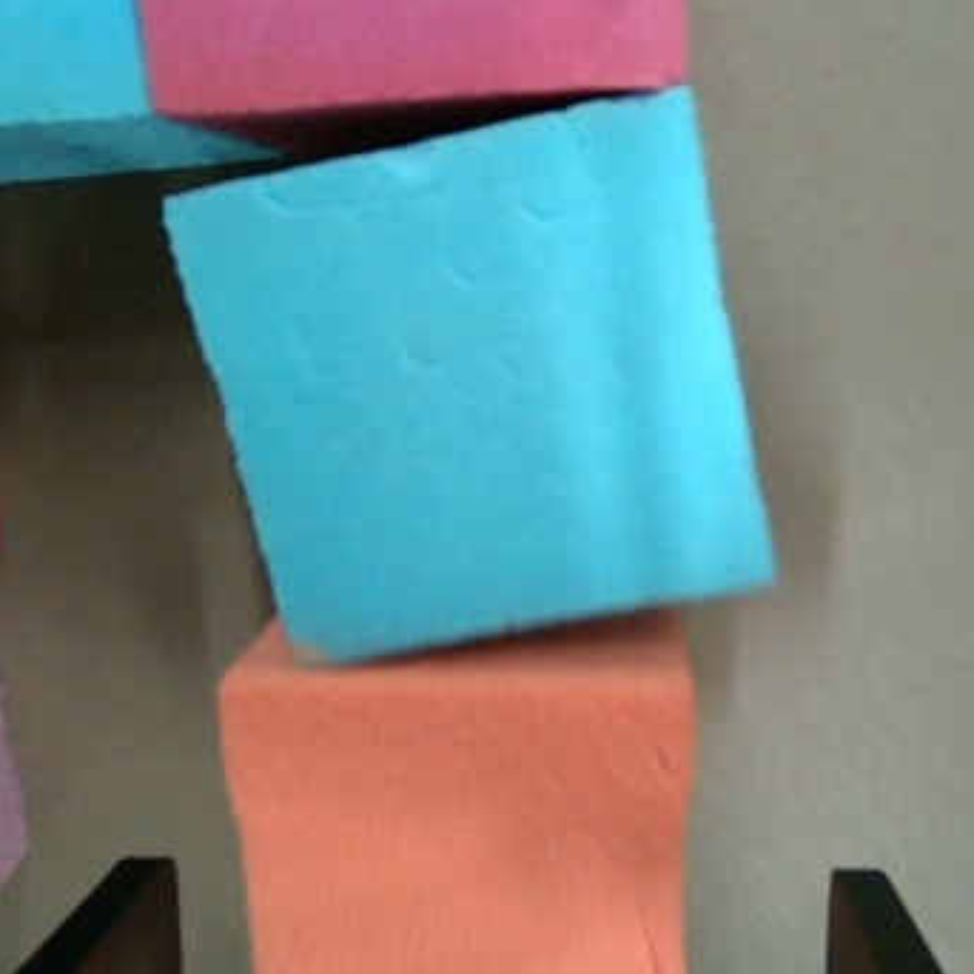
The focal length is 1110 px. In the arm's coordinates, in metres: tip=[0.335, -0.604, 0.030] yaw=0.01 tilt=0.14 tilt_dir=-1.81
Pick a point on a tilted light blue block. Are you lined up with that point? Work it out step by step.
Tilted light blue block: pixel (468, 385)
Where the gripper would land: (506, 925)
Offset right in the image: about 0.001 m
Offset up in the image: about 0.082 m
Image right, in the arm's axes = (cos(yaw), sin(yaw)) = (cos(0.01), sin(0.01)) = (1.000, 0.010)
Image up, in the arm's axes = (-sin(yaw), cos(yaw)) = (-0.010, 1.000)
Move = offset right * image right + offset up * image up = 0.001 * (1.000, 0.010) + 0.082 * (-0.010, 1.000) = (0.000, 0.082) m
Goal = tip + move = (0.335, -0.604) + (0.000, 0.082) = (0.335, -0.522) m
Length of the move = sqrt(0.000^2 + 0.082^2) = 0.082 m
Lined up (within 0.02 m)? 0.082 >= 0.02, so no
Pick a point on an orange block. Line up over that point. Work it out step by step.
Orange block: pixel (462, 852)
Where the gripper would land: (506, 925)
Offset right in the image: about -0.002 m
Offset up in the image: about 0.025 m
Image right, in the arm's axes = (cos(yaw), sin(yaw)) = (cos(0.01), sin(0.01)) = (1.000, 0.010)
Image up, in the arm's axes = (-sin(yaw), cos(yaw)) = (-0.010, 1.000)
Move = offset right * image right + offset up * image up = -0.002 * (1.000, 0.010) + 0.025 * (-0.010, 1.000) = (-0.002, 0.025) m
Goal = tip + move = (0.335, -0.604) + (-0.002, 0.025) = (0.333, -0.579) m
Length of the move = sqrt((-0.002)^2 + 0.025^2) = 0.025 m
Already lined up (within 0.02 m)? 0.025 >= 0.02, so no
